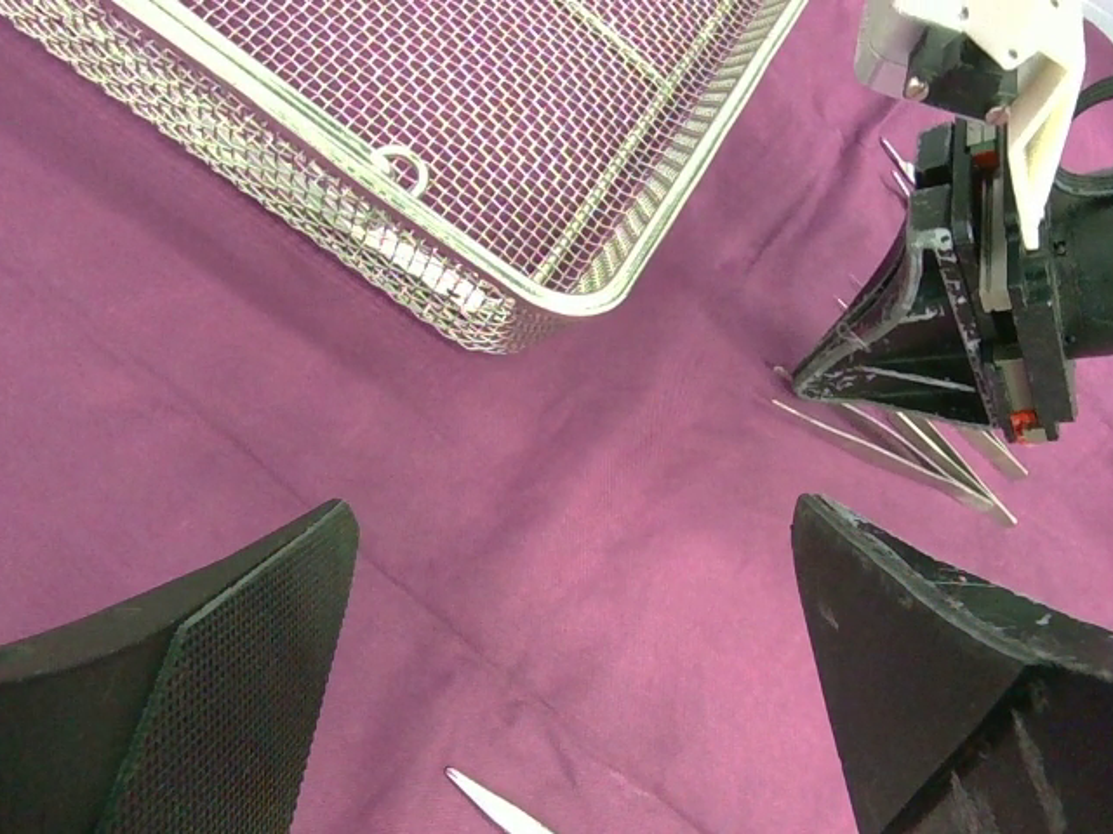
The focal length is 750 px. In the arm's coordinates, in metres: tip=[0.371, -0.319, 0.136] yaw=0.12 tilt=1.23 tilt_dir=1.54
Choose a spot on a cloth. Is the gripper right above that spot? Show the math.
Cloth: pixel (124, 374)
Going straight down, the gripper lands at: (447, 578)
Offset right in the image ≈ -0.103 m
Offset up in the image ≈ 0.056 m
Image right, in the arm's axes = (cos(yaw), sin(yaw)) = (cos(0.12), sin(0.12)) = (0.993, 0.120)
Image up, in the arm's axes = (-sin(yaw), cos(yaw)) = (-0.120, 0.993)
Move = offset right × image right + offset up × image up = -0.103 × (0.993, 0.120) + 0.056 × (-0.120, 0.993) = (-0.109, 0.043) m
Goal = tip + move = (0.371, -0.319) + (-0.109, 0.043) = (0.262, -0.276) m
Distance to move = √((-0.109)² + 0.043²) = 0.117 m
Lined up (within 0.02 m)? 0.117 ≥ 0.02, so no
